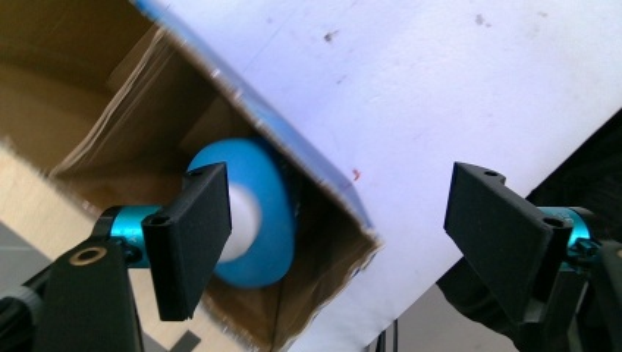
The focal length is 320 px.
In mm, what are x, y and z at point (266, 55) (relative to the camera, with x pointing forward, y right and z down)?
(309, -44, -118)

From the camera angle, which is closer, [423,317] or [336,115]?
[336,115]

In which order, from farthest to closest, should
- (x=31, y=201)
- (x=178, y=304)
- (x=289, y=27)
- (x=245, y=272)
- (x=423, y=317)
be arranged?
(x=423, y=317) > (x=31, y=201) > (x=289, y=27) > (x=245, y=272) > (x=178, y=304)

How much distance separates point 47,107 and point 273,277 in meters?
0.185

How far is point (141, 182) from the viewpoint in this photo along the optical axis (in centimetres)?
21.9

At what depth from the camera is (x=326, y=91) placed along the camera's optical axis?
0.314 meters

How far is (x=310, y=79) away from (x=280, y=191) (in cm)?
18.0

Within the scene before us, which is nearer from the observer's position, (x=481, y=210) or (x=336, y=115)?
(x=481, y=210)

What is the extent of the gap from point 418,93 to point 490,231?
0.255 meters

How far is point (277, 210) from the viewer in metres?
0.161

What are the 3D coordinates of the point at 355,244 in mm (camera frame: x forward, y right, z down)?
(195, 27, 42)

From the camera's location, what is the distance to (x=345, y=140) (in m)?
0.321

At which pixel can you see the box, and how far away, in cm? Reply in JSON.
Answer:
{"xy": [109, 110], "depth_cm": 15.4}

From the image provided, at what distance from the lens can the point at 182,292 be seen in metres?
0.072

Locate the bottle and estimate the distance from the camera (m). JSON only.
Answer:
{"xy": [257, 213], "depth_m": 0.146}

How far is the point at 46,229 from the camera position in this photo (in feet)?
1.168

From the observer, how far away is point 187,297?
0.073 metres

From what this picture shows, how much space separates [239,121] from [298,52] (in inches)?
3.47

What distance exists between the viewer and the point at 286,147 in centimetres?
15.6
